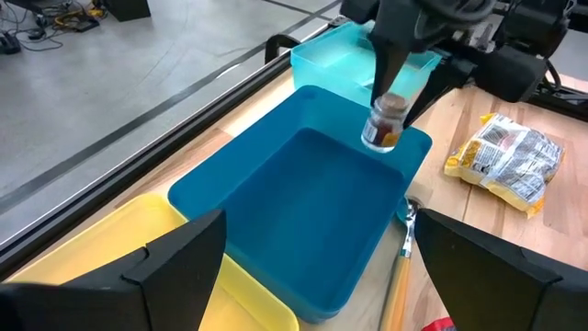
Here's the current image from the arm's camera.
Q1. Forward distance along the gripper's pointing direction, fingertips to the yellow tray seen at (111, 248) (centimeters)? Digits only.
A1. 12.8

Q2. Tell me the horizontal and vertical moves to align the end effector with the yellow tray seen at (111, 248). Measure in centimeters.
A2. left 17.7, then down 10.3

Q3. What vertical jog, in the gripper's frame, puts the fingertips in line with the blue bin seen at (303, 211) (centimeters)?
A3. down 11.2

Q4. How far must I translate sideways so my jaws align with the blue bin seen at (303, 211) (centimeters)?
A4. left 0.3

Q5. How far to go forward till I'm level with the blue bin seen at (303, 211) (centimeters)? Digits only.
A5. 21.6

